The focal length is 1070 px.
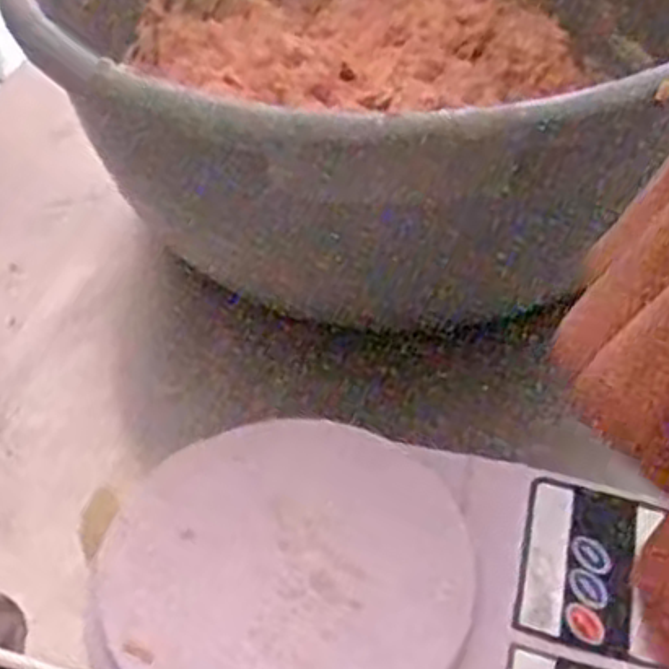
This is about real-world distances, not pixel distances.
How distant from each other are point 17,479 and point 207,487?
0.11 metres

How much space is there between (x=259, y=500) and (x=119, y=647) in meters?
0.08

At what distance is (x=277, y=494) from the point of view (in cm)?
42.0

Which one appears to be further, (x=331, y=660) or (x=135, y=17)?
(x=135, y=17)

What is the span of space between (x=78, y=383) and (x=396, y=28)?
0.28 metres

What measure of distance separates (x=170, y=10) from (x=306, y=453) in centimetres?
30.8

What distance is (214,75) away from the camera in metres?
0.57

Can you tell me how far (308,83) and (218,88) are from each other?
0.161 ft

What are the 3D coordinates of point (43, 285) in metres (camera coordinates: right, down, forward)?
(-0.153, -0.026, 0.552)

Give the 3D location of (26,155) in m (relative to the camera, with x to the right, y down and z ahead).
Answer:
(-0.186, -0.108, 0.632)

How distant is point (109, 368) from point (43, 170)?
0.16 meters

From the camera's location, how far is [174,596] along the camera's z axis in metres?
0.39

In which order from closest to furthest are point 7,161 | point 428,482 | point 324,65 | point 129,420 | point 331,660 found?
point 331,660 < point 428,482 < point 129,420 < point 324,65 < point 7,161

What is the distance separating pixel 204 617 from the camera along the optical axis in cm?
38.4

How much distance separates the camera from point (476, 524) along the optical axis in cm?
41.4

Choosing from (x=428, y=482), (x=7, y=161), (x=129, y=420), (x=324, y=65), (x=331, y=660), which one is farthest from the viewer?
(x=7, y=161)

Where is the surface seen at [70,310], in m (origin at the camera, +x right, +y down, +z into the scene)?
(-0.135, -0.013, 0.539)

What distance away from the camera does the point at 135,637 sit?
0.38m

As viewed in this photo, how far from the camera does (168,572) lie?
1.300 ft

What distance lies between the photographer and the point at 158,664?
0.37 metres

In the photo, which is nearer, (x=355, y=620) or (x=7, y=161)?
(x=355, y=620)

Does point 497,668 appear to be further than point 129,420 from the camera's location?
No

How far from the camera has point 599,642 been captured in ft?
1.30
